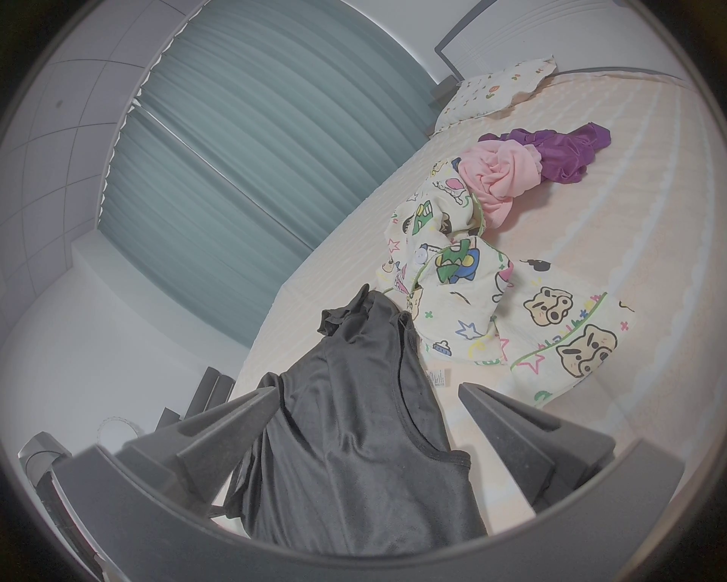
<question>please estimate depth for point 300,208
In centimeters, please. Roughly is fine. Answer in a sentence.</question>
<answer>The camera sees point 300,208 at a depth of 148 centimeters.</answer>
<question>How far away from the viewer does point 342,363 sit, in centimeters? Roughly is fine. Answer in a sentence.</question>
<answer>Point 342,363 lies at roughly 30 centimeters from the camera.</answer>
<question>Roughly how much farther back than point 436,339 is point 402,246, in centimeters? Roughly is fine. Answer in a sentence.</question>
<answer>Relative to point 436,339, point 402,246 is further back by 15 centimeters.</answer>
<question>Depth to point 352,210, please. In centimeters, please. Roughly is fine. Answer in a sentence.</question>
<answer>From where the picture was taken, point 352,210 is about 152 centimeters away.</answer>
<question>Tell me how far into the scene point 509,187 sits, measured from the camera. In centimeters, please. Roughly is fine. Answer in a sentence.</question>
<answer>By my estimate, point 509,187 is 19 centimeters from the camera.</answer>
